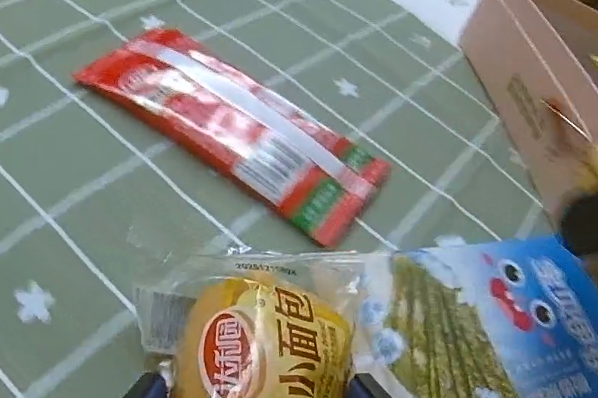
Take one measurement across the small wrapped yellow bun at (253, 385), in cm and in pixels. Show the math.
True span ≈ 4.3 cm
Edge pixels: (173, 381), (344, 390)
Apparent span = sqrt((344 - 173)^2 + (390 - 381)^2) = 171 px
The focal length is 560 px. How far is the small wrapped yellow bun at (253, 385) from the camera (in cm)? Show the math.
Depth = focal length * true span / apparent span = 560 * 4.3 / 171 = 14.1 cm
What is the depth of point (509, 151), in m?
0.297
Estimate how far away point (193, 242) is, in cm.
20.9
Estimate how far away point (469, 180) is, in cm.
27.1
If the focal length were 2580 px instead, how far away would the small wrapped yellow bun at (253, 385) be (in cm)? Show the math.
Depth = focal length * true span / apparent span = 2580 * 4.3 / 171 = 64.9 cm
